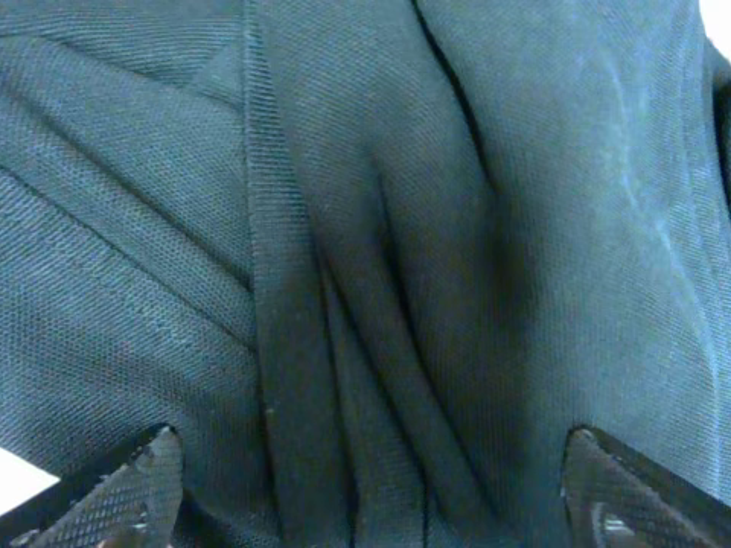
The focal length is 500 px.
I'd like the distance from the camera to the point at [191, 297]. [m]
Around 0.103 metres.

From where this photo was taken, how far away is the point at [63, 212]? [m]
Around 0.098 metres.

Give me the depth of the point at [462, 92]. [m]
Around 0.112 metres.

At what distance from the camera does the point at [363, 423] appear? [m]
Around 0.108 metres.

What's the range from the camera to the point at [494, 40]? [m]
Around 0.107 metres.

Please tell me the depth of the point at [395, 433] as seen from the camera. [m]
Around 0.109 metres.

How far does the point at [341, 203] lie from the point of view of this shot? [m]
Around 0.107 metres.

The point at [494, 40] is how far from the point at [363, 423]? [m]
Around 0.089 metres.

